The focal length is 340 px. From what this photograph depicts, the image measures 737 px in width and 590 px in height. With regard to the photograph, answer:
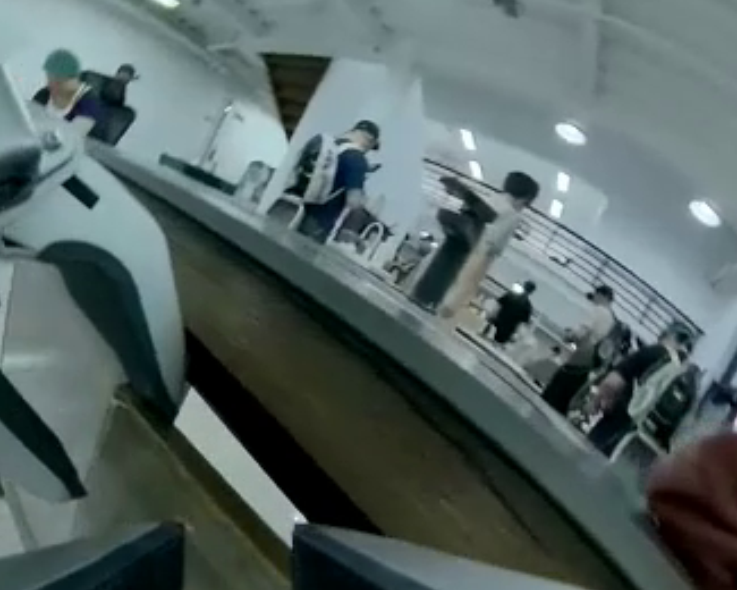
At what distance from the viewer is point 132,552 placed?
2.19 inches

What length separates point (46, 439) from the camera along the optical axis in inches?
3.20

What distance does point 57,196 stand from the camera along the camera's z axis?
7.7cm

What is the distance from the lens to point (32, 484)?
0.071 meters

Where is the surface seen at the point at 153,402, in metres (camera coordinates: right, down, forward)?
(-0.097, 0.049, 0.130)

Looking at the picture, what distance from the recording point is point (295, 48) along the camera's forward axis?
3945 mm

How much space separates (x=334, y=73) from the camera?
3845 millimetres

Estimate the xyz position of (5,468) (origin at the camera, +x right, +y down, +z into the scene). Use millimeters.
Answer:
(-119, 57, 62)

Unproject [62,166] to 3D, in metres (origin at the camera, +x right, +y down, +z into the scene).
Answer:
(-0.085, -0.043, 0.073)

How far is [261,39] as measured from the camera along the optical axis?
3999mm

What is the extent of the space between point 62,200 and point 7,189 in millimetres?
24

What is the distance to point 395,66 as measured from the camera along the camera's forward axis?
3.543 m

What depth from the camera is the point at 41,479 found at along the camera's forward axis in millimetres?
74
